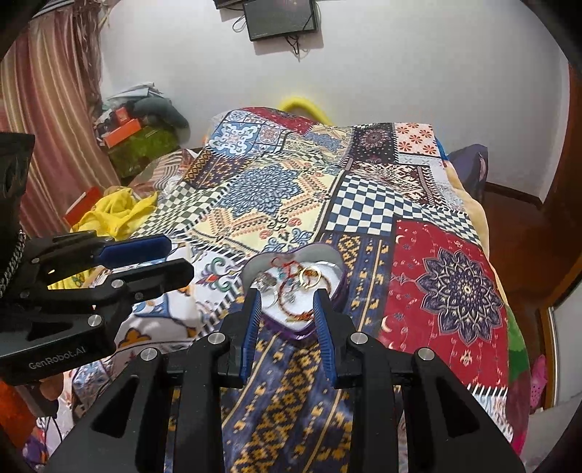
What's the camera's distance to pixel x=357, y=80? (Unit: inches) Round it.
The camera is 39 in from pixel x=357, y=80.
How far away does pixel x=379, y=195 sit from the point where this was shot? (Unit: inches) Round it.
Somewhere near 12 in.
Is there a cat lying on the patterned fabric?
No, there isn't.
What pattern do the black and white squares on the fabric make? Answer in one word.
Checkered
Note to self: check how much farther pixel x=174, y=86 is from the camera than pixel x=336, y=244. (Unit: inches) Round it.
About 39 in further away.
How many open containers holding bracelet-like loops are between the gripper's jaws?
Just one.
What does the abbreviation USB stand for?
Universal Serial Bus
What's the additional depth of the patchwork bedspread at x=276, y=196 compared with the heart-shaped purple jewelry box at x=329, y=260? (Unit: inches) Round it.
That's about 4 in.
